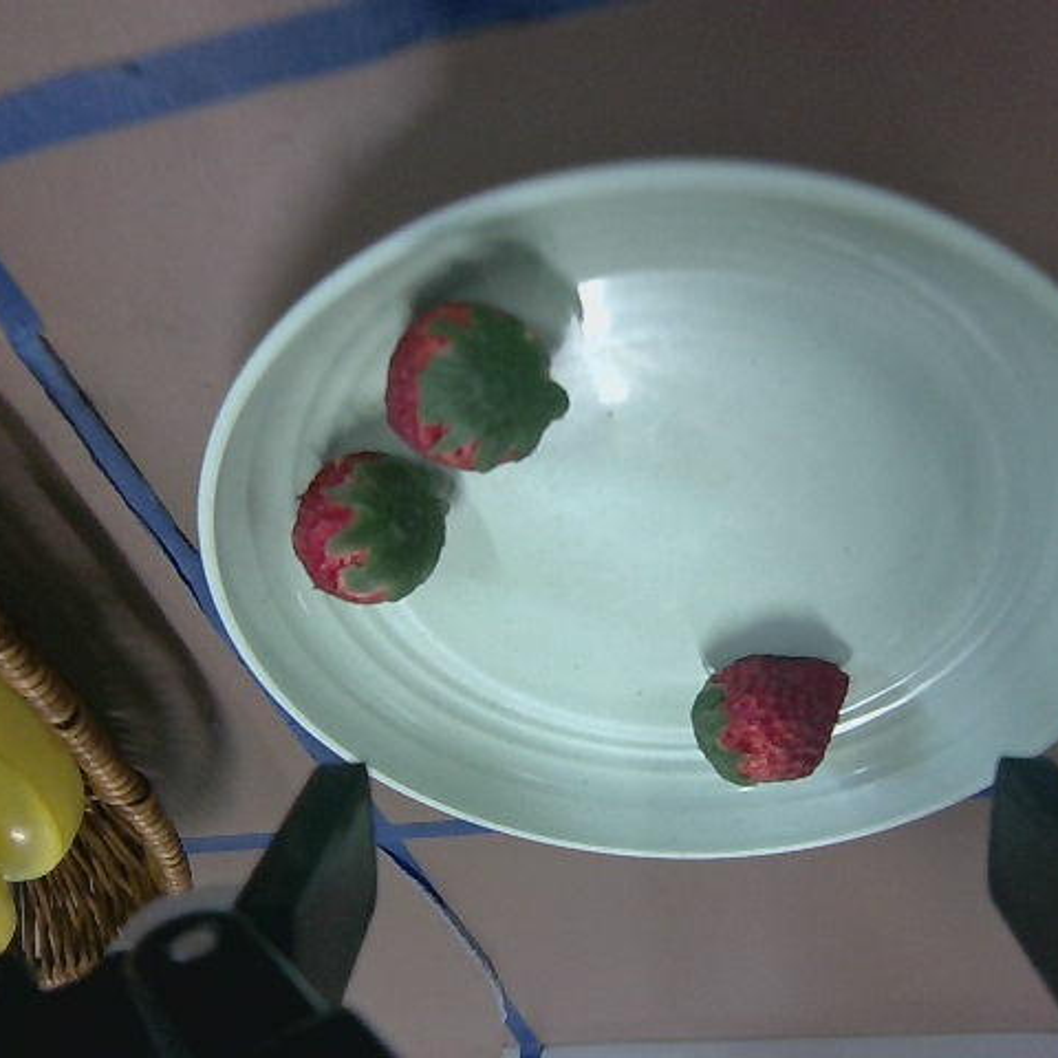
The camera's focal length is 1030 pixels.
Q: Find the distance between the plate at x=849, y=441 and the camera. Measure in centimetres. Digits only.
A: 20.6
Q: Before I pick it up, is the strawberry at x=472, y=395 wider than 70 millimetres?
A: no
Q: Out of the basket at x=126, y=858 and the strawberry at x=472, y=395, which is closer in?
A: strawberry
